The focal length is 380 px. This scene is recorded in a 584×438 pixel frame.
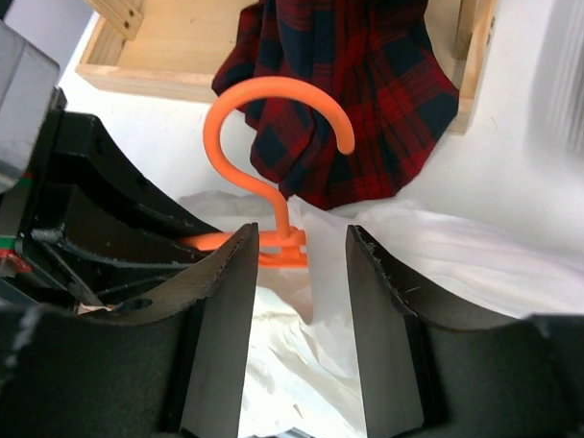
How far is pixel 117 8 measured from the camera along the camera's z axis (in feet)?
1.94

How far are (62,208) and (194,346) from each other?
9.7 cm

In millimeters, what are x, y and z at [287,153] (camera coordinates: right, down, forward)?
(-5, -75, 429)

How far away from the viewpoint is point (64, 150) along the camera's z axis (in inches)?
5.74

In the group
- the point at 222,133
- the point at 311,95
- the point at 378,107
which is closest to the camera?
the point at 311,95

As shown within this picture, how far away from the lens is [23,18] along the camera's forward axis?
25.00 inches

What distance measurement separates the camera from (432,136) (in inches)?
15.40

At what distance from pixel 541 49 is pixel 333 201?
29.2 cm

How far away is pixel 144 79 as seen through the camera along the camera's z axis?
0.53 meters

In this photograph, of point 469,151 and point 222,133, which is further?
point 222,133

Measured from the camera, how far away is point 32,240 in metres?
0.13

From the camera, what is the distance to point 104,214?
0.517 feet

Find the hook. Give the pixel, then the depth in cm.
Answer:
[211, 145], 15.5 cm

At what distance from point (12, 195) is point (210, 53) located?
50.2 cm

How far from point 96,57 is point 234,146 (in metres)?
0.29

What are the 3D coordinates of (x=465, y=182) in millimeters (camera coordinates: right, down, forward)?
(189, -39, 402)

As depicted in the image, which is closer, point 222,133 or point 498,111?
point 498,111

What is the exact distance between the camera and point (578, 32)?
0.41 metres
